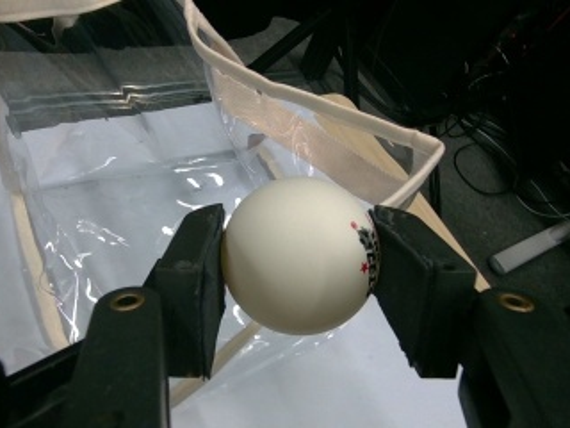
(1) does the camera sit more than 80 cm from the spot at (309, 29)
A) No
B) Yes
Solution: B)
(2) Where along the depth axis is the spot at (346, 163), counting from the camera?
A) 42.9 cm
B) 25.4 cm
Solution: B)
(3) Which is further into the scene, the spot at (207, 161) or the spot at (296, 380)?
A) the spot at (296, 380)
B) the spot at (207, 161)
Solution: B)
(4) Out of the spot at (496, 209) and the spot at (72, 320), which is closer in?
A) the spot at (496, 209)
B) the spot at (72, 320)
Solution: B)
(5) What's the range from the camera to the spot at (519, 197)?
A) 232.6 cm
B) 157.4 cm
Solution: B)
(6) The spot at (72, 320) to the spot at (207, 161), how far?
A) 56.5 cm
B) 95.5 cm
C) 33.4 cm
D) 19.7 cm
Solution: D)
